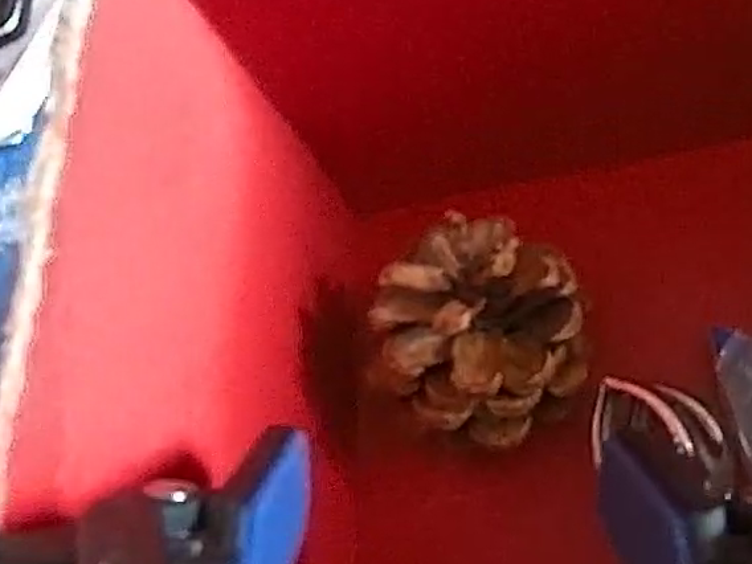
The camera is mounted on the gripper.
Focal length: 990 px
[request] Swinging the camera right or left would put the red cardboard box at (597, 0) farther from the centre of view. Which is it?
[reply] Left
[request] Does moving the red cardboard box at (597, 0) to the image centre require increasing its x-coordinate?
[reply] No
